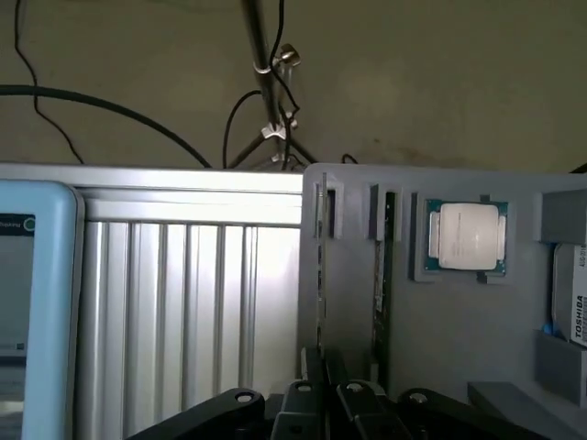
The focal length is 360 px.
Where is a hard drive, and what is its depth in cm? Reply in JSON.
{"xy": [573, 297], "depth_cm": 21.6}
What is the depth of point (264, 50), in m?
0.374
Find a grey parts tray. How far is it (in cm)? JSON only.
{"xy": [459, 348], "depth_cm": 24.1}
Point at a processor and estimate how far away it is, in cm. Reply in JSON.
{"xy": [463, 236], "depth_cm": 22.8}
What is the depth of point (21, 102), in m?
1.083
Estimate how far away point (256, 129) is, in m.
1.084
